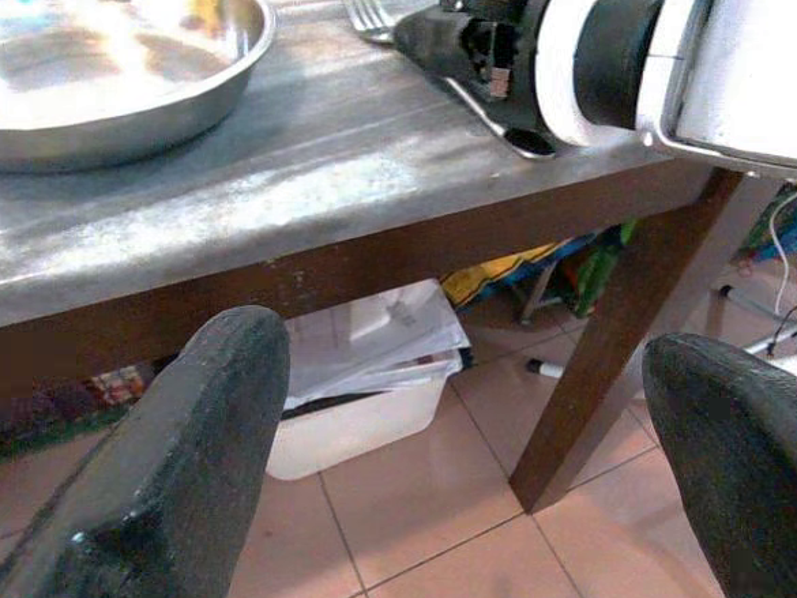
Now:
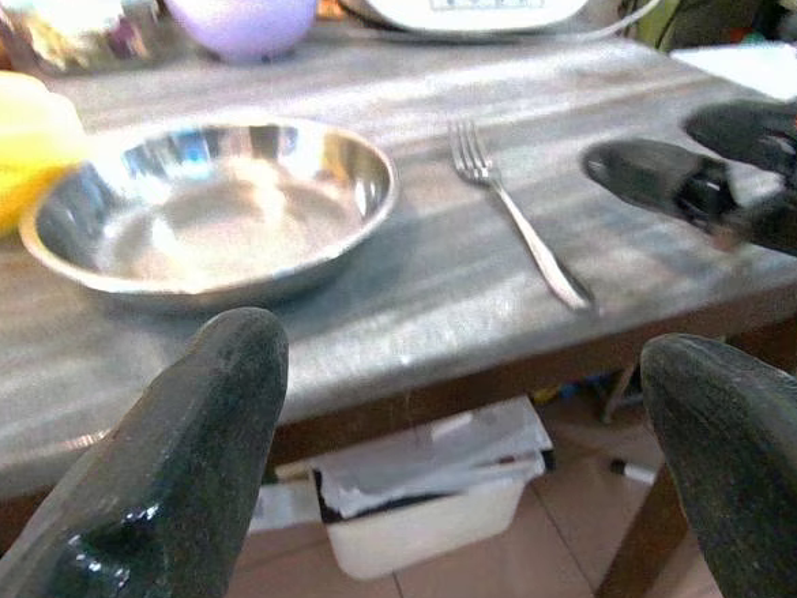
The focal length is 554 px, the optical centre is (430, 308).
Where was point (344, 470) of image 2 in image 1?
hidden
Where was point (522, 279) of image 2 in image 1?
[414, 141]
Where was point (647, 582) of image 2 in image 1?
[556, 465]
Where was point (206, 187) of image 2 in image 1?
[43, 34]
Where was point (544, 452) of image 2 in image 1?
[461, 350]
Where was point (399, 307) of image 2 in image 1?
[276, 166]
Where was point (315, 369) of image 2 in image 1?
[175, 230]
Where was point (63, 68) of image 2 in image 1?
out of view
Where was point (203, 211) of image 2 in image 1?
[44, 60]
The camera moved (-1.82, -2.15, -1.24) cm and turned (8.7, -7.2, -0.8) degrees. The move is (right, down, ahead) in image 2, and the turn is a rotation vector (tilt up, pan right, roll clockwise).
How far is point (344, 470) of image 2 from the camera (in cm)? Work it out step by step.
In image 1: hidden, so can't triangulate
Depth: about 68.7 cm
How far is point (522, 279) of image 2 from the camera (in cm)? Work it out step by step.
In image 1: (414, 141)
Lens distortion: small
With the camera's turn undone = (414, 141) rotated by (-8.7, 7.2, 0.8) degrees = (485, 229)
Disparity in y = 229 - 279 = -50 px
Pixels from centre = 229 - 308 = -79 px
Depth = (focal length * move down - pixels from centre * move ahead) / disparity = (554 * (-2.15) - (-79) * (-1.24)) / (-50) = (-1191.1 - 97.96) / (-50) = -1289.06 / (-50) = 25.8 cm
